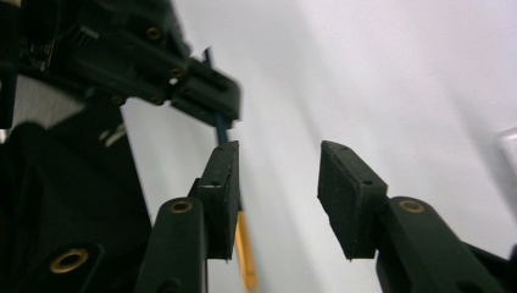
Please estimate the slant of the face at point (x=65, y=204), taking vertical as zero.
approximately 70°
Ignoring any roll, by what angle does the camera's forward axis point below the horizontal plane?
approximately 79°
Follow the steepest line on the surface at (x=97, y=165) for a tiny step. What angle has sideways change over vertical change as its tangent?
approximately 12°
